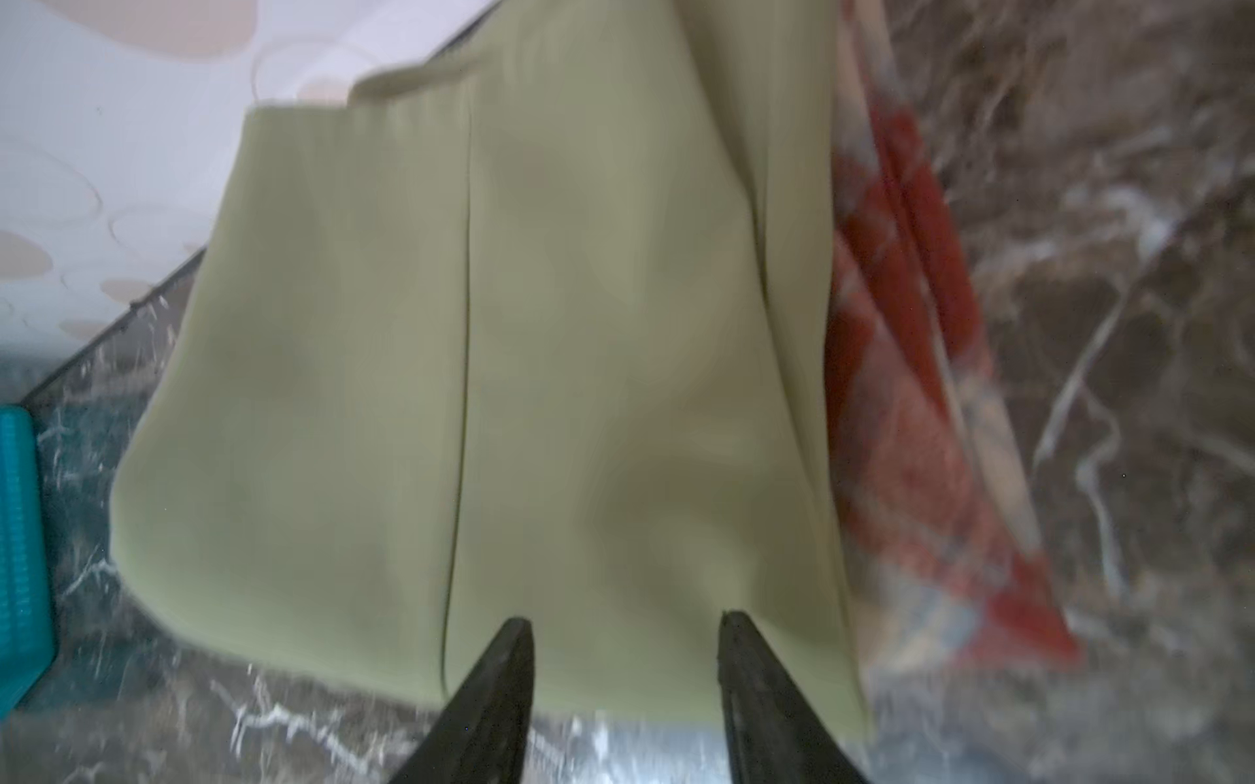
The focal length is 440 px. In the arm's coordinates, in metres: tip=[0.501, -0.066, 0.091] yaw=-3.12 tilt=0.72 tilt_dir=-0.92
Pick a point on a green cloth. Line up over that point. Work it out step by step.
Green cloth: pixel (485, 409)
Where the gripper would land: (655, 610)
Error right in the image ≈ -0.048 m
Error up in the image ≈ 0.048 m
Image right, in the arm's axes = (cos(yaw), sin(yaw)) = (cos(-3.12), sin(-3.12)) = (-1.000, -0.022)
Image up, in the arm's axes = (-sin(yaw), cos(yaw)) = (0.022, -1.000)
Move = error right × image right + error up × image up = -0.048 × (-1.000, -0.022) + 0.048 × (0.022, -1.000) = (0.049, -0.047) m
Target = tip + move = (0.501, -0.066) + (0.049, -0.047) = (0.550, -0.113) m
Distance to move = √(0.049² + (-0.047)²) = 0.068 m
Lined up already (within 0.02 m)? 0.068 ≥ 0.02, so no
